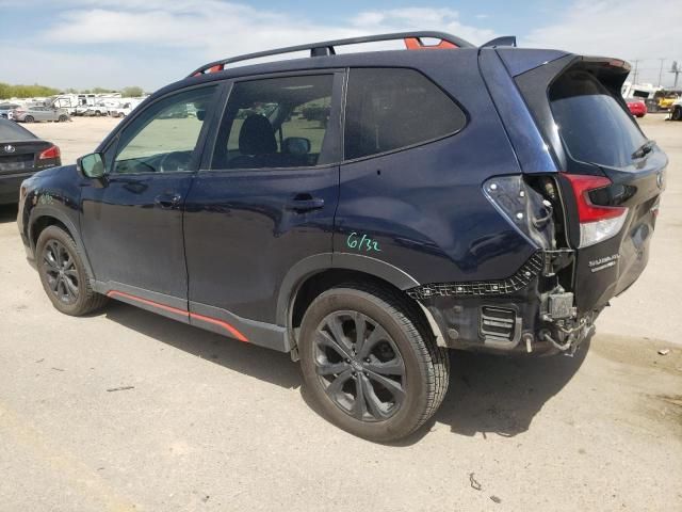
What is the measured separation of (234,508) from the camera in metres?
2.57

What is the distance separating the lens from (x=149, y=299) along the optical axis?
395cm

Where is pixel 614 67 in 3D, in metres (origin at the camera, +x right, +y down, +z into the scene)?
(1.46, -1.01, 3.11)

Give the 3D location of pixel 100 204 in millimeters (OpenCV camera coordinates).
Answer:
(-1715, -369, 4141)

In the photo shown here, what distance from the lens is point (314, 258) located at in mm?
2945

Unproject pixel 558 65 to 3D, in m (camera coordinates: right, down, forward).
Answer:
(0.98, -0.86, 2.61)

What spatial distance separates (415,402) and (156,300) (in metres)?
1.98

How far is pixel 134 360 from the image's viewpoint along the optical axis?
159 inches

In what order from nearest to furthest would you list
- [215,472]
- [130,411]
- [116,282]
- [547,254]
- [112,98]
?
1. [547,254]
2. [215,472]
3. [130,411]
4. [116,282]
5. [112,98]

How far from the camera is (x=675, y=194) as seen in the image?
9586 millimetres

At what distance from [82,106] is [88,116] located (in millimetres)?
4512

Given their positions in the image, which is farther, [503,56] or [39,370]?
[39,370]

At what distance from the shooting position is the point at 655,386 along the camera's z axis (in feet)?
11.6

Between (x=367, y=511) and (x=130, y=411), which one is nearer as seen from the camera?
(x=367, y=511)

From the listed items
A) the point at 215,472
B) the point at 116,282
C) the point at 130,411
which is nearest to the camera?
the point at 215,472

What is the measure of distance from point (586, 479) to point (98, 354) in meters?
3.23

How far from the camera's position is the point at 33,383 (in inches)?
147

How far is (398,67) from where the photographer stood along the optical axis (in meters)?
2.86

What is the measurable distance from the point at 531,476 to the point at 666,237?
5.30 m

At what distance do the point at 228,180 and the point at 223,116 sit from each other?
44 cm

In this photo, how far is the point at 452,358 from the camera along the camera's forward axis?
3.90 meters

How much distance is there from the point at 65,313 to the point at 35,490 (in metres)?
2.45

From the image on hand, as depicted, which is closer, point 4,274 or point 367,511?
point 367,511
